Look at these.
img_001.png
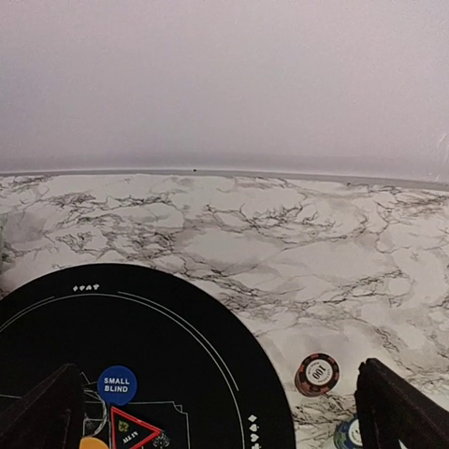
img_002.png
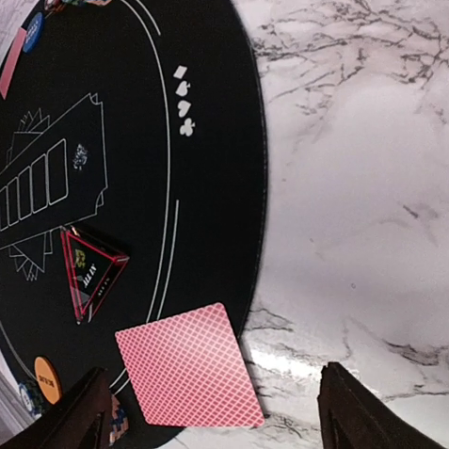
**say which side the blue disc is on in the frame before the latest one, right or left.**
Left.

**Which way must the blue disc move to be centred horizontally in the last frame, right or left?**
Right.

